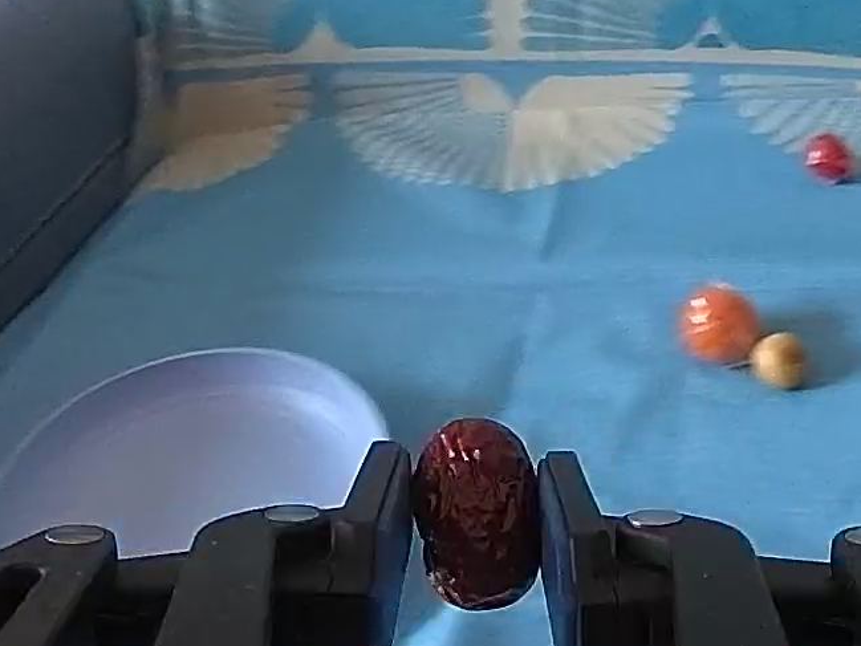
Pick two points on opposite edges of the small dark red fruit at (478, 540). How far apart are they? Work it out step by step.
Real size ≈ 2.7 cm
Edges: (471, 418), (482, 610)
Size in the image = sqrt((482 - 471)^2 + (610 - 418)^2) = 192 px
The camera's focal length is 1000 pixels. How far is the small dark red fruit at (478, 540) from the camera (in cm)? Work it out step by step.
Distance from the camera = focal length * real size / size in the image = 1000 * 2.7 / 192 = 14.1 cm
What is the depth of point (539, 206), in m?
0.635
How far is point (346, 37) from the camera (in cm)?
77.8
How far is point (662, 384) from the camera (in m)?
0.482
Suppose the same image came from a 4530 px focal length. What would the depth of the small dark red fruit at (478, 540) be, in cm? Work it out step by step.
Distance from the camera = focal length * real size / size in the image = 4530 * 2.7 / 192 = 63.7 cm
